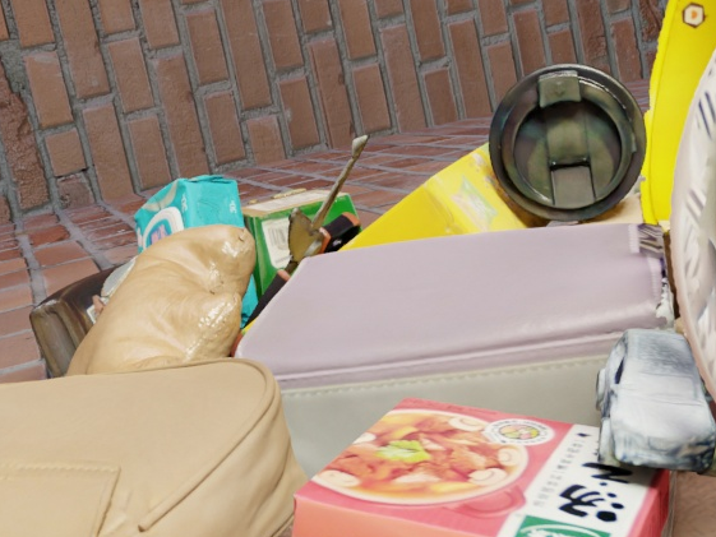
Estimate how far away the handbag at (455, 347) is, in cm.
56.9
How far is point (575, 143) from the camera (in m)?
0.68
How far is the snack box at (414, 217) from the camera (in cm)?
75.4
